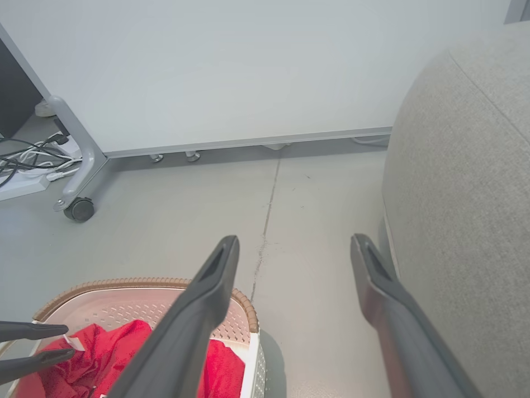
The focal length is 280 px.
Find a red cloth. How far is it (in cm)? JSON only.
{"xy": [117, 347], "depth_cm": 35.7}
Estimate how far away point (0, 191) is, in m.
0.81
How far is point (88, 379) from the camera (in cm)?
34.6
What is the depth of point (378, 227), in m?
0.56
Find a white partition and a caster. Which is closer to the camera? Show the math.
White partition: pixel (268, 68), depth: about 56.4 cm
Caster: pixel (79, 209), depth: about 67.1 cm
Depths: 56.4 < 67.1
Closer to the camera: white partition
